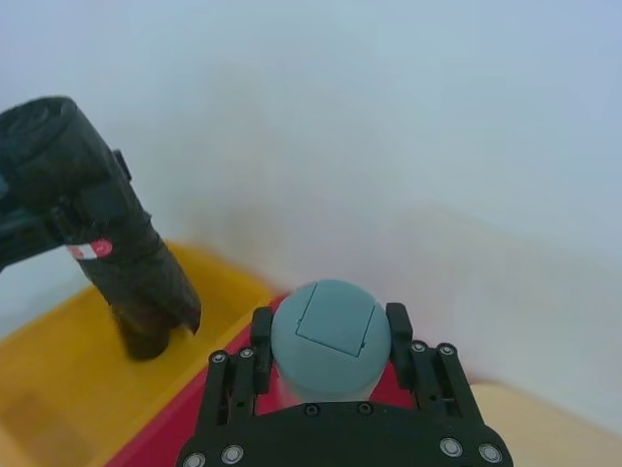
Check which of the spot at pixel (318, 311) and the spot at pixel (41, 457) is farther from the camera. The spot at pixel (41, 457)
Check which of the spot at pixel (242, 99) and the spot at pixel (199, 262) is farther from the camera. The spot at pixel (199, 262)
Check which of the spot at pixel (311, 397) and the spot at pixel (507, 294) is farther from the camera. The spot at pixel (507, 294)
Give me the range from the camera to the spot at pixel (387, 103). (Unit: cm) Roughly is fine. 27 centimeters
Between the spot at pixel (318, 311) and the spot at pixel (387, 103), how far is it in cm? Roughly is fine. 17 centimeters
